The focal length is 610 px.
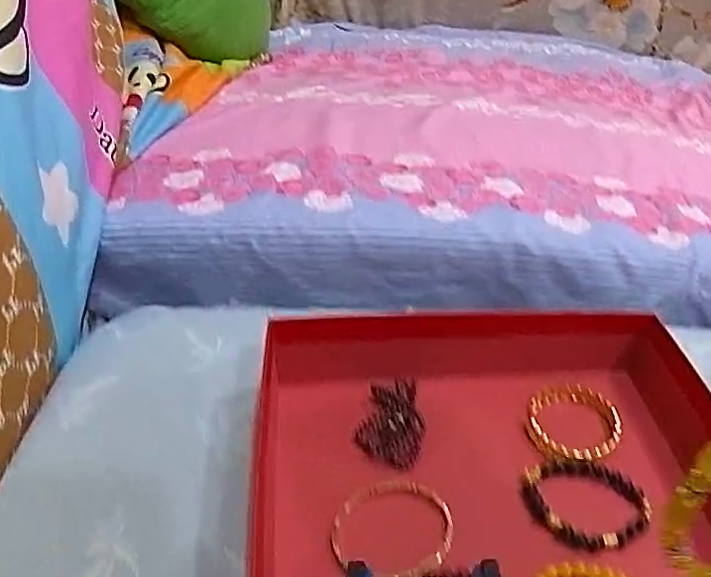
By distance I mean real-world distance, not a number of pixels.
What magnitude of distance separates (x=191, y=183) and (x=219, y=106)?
0.234 meters

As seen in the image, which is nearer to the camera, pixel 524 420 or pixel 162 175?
pixel 524 420

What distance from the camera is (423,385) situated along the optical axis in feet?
1.194

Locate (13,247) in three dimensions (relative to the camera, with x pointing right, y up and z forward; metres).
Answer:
(-0.211, 0.035, 0.337)

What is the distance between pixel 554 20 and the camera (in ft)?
3.515

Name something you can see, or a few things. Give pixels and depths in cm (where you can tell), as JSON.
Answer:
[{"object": "thin gold bangle", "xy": [392, 533]}, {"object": "dark bead bracelet", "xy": [585, 507]}, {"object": "red tray", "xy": [707, 412], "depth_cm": 28.7}, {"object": "pale blue table", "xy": [121, 527], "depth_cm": 27.6}, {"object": "dark tangled chain", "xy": [387, 420]}, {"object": "ribbed gold bangle", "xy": [572, 420]}]

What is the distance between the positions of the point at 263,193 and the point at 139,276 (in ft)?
0.402

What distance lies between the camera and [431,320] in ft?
1.141

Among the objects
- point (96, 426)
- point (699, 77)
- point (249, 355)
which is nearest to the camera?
point (96, 426)

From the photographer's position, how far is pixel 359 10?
110.4 centimetres

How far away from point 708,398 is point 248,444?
0.257 meters

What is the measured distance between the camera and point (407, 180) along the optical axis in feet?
1.752

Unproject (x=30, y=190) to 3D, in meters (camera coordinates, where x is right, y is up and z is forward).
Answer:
(-0.212, 0.073, 0.359)

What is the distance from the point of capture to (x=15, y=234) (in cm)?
34.0

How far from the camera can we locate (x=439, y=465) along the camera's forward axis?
31.2cm

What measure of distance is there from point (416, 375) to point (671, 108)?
2.542ft

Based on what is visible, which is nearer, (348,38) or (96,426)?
(96,426)

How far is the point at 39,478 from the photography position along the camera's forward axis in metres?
0.302
